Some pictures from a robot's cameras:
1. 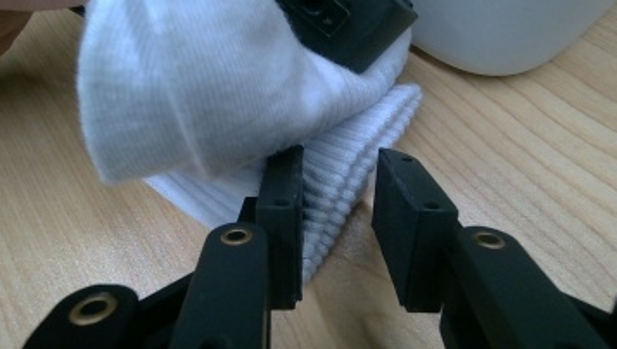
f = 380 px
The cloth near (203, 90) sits 2.9 inches from the camera.
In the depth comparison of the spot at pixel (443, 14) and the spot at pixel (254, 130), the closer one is the spot at pixel (254, 130).
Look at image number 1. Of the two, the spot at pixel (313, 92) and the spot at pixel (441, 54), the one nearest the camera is the spot at pixel (313, 92).
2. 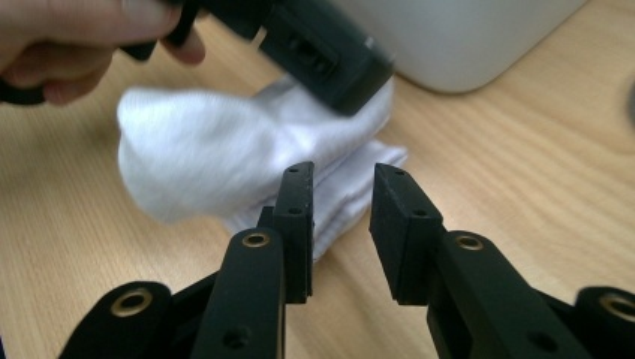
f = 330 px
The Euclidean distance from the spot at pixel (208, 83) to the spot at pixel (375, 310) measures 6.1 inches.
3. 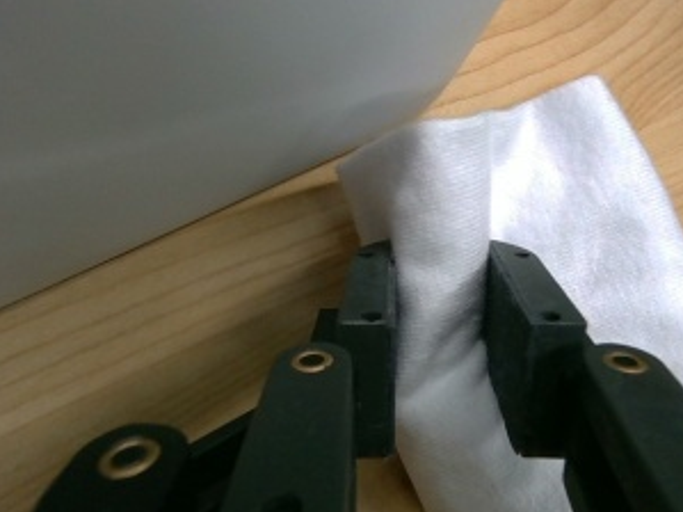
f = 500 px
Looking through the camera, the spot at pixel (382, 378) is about 3.0 inches away.
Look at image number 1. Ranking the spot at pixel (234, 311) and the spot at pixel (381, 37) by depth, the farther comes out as the spot at pixel (381, 37).
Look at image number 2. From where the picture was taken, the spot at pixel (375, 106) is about 4.9 inches away.
